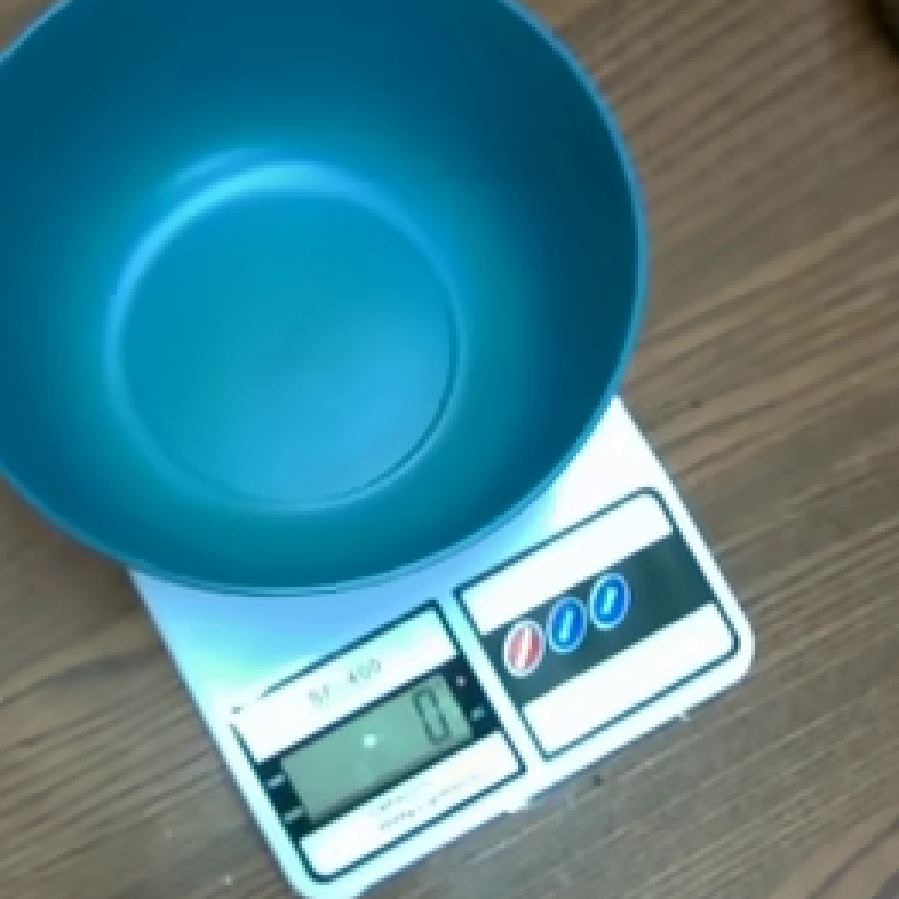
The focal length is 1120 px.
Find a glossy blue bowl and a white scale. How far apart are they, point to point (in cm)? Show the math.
Glossy blue bowl: pixel (286, 255), depth ≈ 32.8 cm
White scale: pixel (410, 698), depth ≈ 31.8 cm
Offset in the image plane ≈ 13.4 cm
Depth offset = 32.8 − 31.8 = 1.0 cm
Total distance = √(offset in the image plane² + depth offset²) = √(13.4² + 1.0²) = 13.4 cm
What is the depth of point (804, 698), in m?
0.34
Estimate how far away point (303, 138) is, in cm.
32.7
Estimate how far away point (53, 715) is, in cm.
33.5
